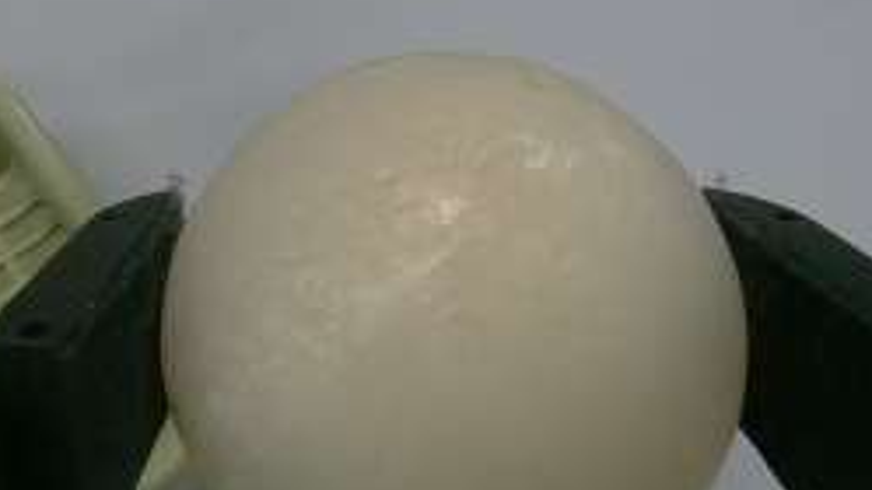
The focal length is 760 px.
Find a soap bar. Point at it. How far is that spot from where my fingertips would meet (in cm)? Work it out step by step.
Where the fingertips would meet: at (425, 246), depth ≈ 11.4 cm
Soap bar: at (457, 341), depth ≈ 7.1 cm
Forward = object depth − fingertip depth = 7.1 − 11.4 = -4.3 cm
Right of the fingertips ≈ -0.1 cm
Down from the fingertips ≈ 0.6 cm
Distance = √(forward² + right² + down²) = √((-4.3)² + (-0.1)² + 0.6²) = 4.3 cm
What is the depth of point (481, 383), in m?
0.070
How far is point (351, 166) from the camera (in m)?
0.079
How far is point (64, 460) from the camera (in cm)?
6.7
